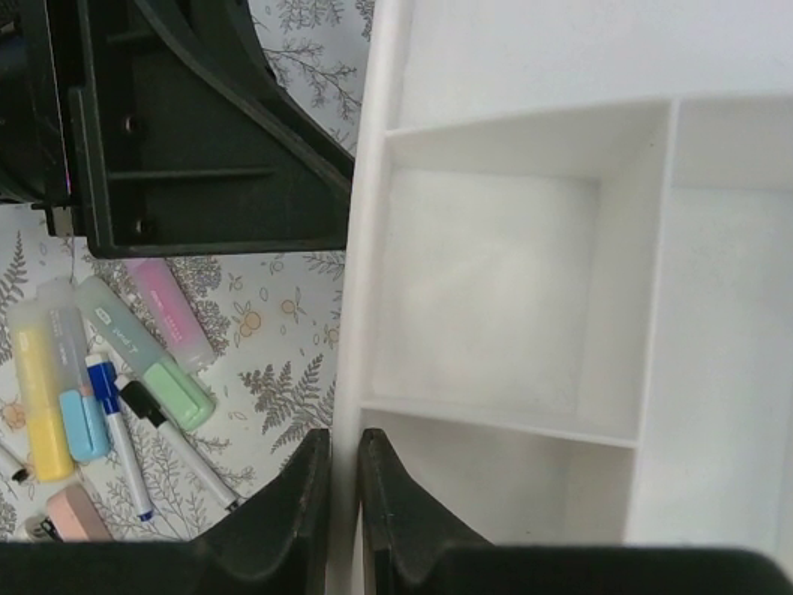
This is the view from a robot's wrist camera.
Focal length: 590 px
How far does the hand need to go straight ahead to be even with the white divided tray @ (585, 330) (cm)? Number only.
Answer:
2.4
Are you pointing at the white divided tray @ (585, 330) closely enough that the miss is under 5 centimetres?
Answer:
no
